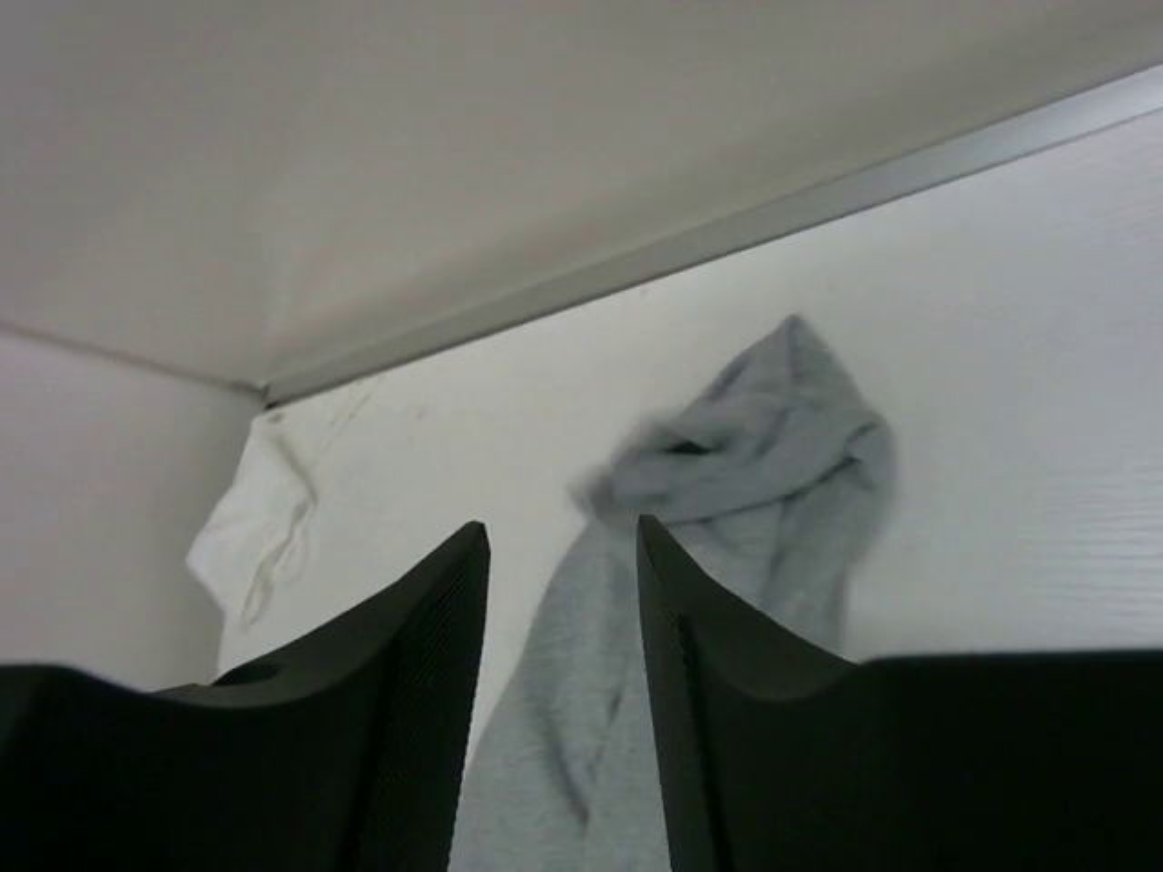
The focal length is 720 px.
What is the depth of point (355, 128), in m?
0.324
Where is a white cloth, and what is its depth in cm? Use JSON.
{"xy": [248, 553], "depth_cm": 65.4}
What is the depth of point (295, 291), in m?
0.520
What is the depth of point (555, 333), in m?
0.468
